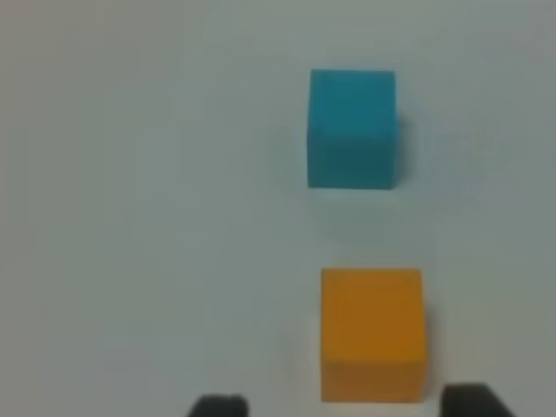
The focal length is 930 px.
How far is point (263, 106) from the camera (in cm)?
47.4
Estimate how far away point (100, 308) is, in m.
0.399
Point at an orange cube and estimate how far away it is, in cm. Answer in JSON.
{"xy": [372, 333], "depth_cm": 35.0}
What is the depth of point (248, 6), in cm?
51.9
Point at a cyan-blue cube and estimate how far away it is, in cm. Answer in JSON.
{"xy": [349, 128], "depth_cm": 40.8}
